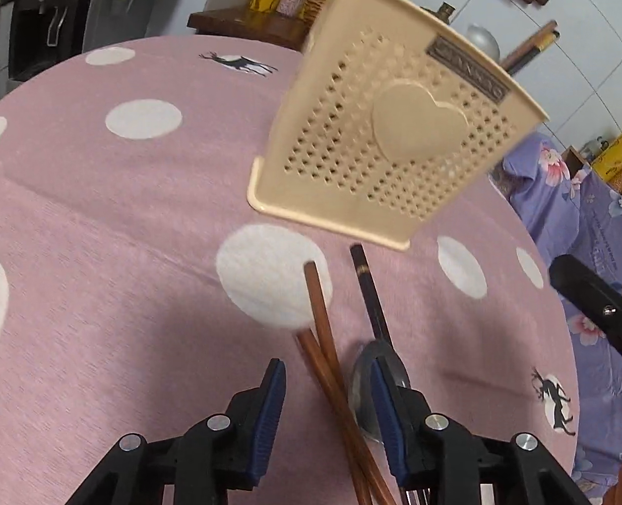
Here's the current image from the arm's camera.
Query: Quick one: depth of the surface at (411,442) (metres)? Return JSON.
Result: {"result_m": 0.065}
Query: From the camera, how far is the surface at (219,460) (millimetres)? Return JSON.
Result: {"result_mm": 61}
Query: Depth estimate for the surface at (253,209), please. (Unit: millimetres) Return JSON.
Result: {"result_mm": 199}
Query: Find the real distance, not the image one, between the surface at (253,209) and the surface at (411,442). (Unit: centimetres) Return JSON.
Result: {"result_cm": 16.8}
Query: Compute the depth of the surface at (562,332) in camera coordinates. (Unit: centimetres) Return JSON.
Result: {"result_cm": 30.3}
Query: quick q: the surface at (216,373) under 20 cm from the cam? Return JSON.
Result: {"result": true}
